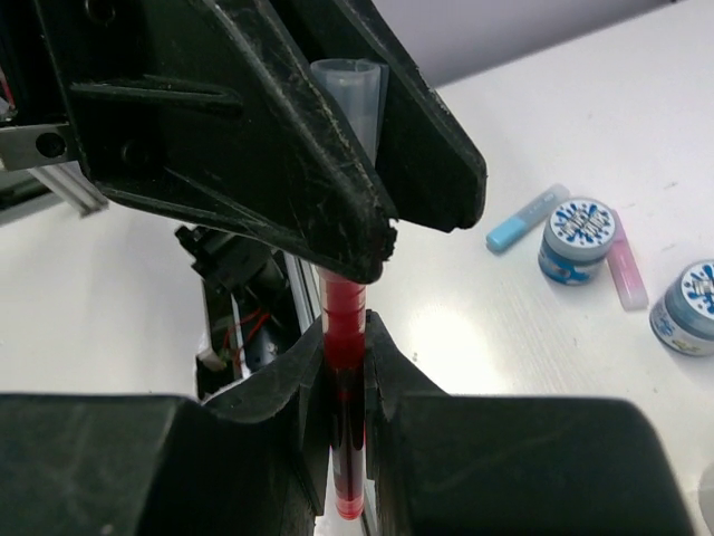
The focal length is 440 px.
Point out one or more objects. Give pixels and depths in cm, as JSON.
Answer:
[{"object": "red tube", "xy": [345, 324], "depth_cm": 9.7}]

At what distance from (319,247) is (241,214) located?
21mm

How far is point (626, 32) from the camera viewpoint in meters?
0.652

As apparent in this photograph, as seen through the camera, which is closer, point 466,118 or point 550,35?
point 466,118

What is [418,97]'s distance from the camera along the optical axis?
0.074 meters

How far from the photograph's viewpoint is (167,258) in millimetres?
599

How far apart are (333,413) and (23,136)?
0.325 ft

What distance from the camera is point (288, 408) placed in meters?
0.070

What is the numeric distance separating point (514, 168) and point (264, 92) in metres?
0.542

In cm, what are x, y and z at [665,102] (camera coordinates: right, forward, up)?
(39.1, 56.6, 21.3)

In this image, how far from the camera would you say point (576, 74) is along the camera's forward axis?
2.055ft

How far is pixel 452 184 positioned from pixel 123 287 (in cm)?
62.1

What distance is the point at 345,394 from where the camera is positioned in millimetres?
112

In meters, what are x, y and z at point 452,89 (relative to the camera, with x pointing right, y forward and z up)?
(0.130, 0.662, 0.265)

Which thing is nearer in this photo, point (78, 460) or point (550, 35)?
point (78, 460)

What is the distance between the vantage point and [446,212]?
0.255 ft

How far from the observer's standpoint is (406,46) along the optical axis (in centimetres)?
65.5

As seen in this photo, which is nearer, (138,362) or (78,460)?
(78,460)
